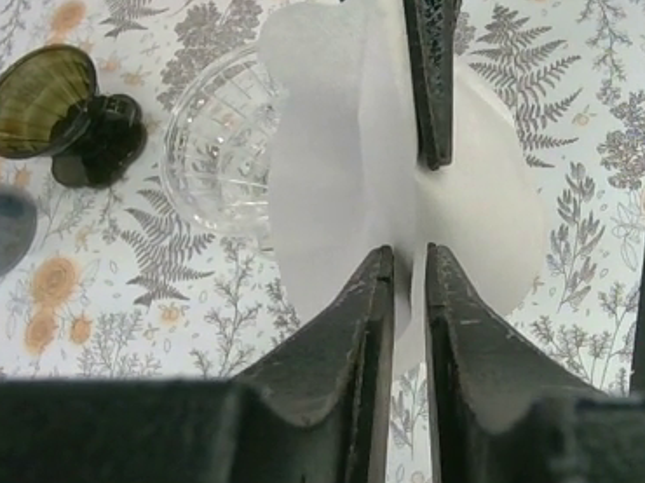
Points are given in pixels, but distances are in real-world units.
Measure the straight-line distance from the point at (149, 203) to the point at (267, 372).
0.540 m

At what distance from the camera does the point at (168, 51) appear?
0.659 m

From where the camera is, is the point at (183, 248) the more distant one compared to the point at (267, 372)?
yep

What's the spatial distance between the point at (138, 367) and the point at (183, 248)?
0.097 m

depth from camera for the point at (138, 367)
0.557 m

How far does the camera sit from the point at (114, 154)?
0.612 m

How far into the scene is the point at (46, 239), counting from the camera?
0.633 m

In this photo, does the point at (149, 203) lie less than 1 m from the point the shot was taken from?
yep

